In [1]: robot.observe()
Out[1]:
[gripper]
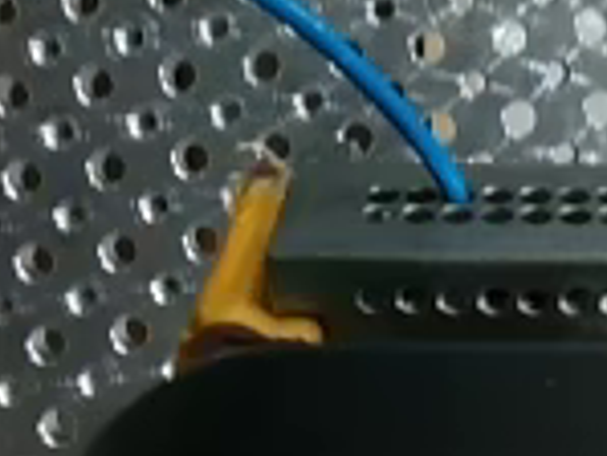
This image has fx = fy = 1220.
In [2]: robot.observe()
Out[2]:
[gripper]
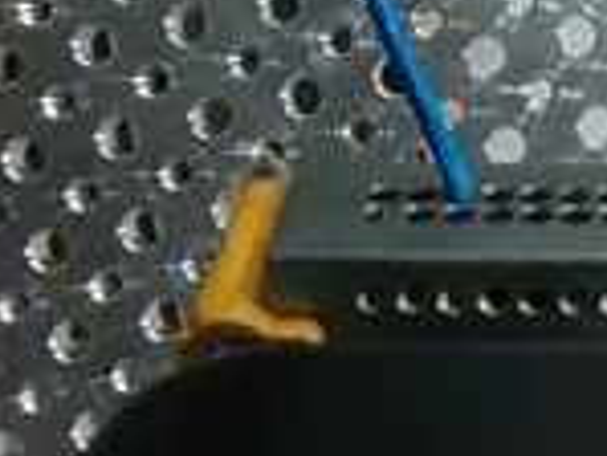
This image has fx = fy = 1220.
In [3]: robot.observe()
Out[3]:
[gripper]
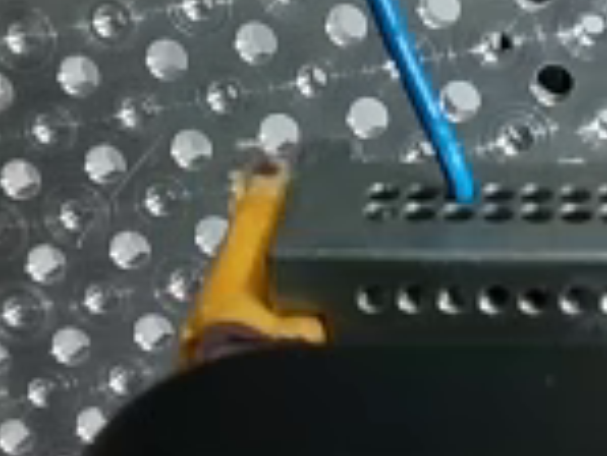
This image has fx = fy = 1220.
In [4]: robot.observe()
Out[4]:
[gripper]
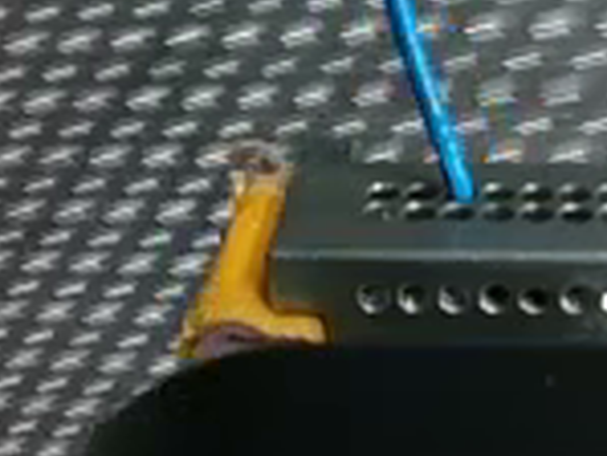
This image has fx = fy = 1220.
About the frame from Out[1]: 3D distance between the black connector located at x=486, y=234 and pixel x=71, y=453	0.235 m.
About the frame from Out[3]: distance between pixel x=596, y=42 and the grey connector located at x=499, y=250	0.153 m.
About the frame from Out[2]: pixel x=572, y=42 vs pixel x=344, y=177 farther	Pixel x=572, y=42.
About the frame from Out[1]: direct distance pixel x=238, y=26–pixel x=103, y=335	0.085 m.
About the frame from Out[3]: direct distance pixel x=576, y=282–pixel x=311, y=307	0.024 m.
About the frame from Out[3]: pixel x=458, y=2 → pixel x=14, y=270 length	0.121 m.
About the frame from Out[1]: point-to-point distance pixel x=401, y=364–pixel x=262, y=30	0.229 m.
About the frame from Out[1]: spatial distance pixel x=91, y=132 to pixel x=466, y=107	0.092 m.
